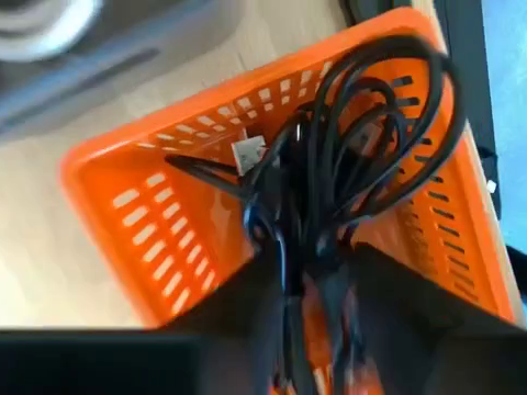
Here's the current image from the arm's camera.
### If I'm the end effector, what's the offset to the orange basket seen at (158, 209) from my fingertips?
[1] 6 centimeters left, then 1 centimeter up, then 2 centimeters forward
[2] 6 centimeters right, then 1 centimeter up, then 2 centimeters forward
1

